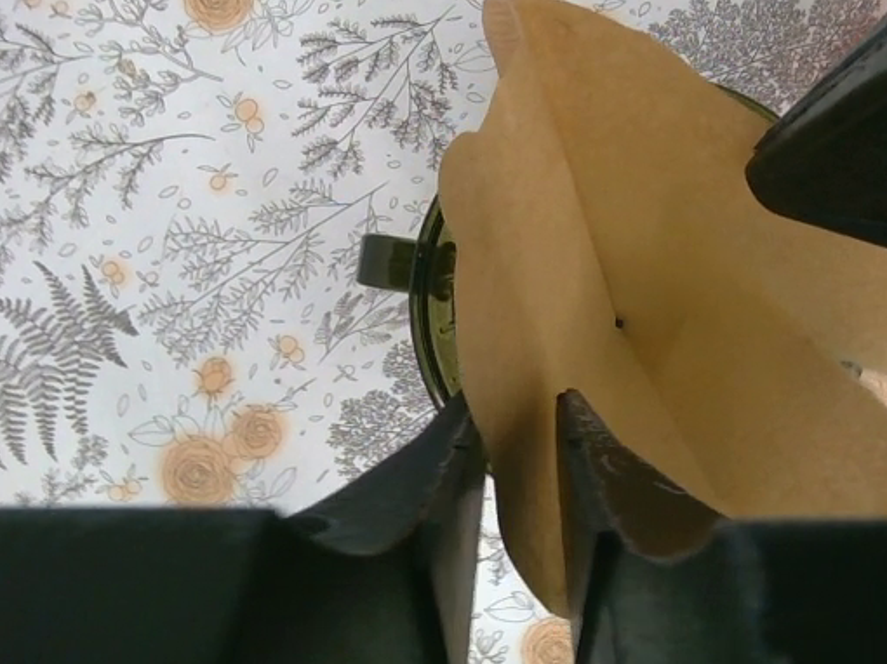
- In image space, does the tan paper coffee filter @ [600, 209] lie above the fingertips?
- Yes.
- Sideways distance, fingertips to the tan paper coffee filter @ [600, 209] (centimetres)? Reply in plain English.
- Seen from the wrist camera, the tan paper coffee filter @ [600, 209] is offset from the fingertips by 1.9 centimeters right.
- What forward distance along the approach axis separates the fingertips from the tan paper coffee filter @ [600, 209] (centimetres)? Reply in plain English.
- In the pointing direction, the distance still to close between the jaws and the tan paper coffee filter @ [600, 209] is 3.9 centimeters.
